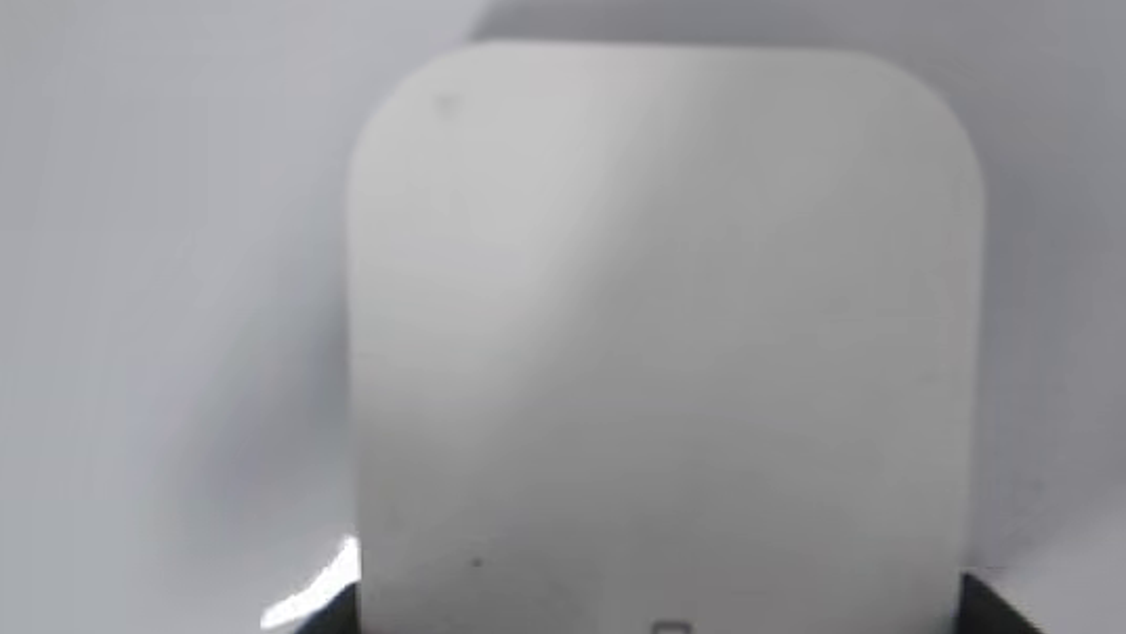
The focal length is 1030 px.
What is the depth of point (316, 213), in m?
0.130
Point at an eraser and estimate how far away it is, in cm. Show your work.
Position in the image: (664, 446)
Edges: (358, 505), (969, 505)
Apparent span = 969 - 358 = 611 px
Physical span ≈ 6.3 cm
Distance = focal length * physical span / apparent span = 1030 * 6.3 / 611 = 10.6 cm
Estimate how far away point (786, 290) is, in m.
0.103
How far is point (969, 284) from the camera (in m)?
0.103
